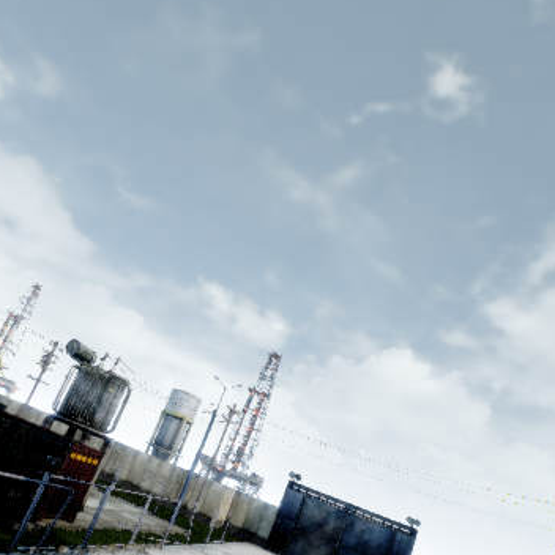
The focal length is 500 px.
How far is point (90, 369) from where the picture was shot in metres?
22.9

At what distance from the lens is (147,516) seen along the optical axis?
1174 inches

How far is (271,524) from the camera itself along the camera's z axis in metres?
40.7

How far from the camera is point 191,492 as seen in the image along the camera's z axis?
39.6 meters

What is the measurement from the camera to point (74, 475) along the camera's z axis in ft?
58.6

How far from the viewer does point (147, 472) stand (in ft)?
134

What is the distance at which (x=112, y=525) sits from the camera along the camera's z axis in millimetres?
21423

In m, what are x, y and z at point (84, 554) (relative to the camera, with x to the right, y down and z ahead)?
(-6.06, 8.72, 14.12)

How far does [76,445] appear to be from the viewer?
17527 millimetres

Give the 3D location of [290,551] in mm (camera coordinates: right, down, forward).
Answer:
(1066, 23257, 39567)

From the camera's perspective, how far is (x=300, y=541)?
3983cm
